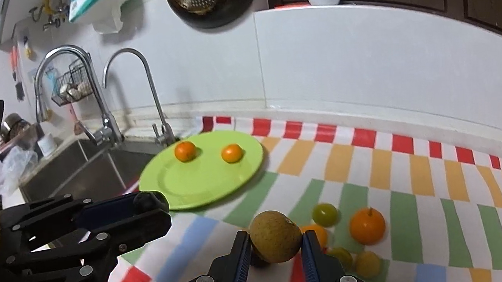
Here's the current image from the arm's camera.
Which way should the gripper drift, right or left, to bump into the striped cloth at x=468, y=238?

right

Rotate the picture 90 degrees anticlockwise: which edge, bottom or top, is the striped cloth at x=468, y=238 now closer to?

top

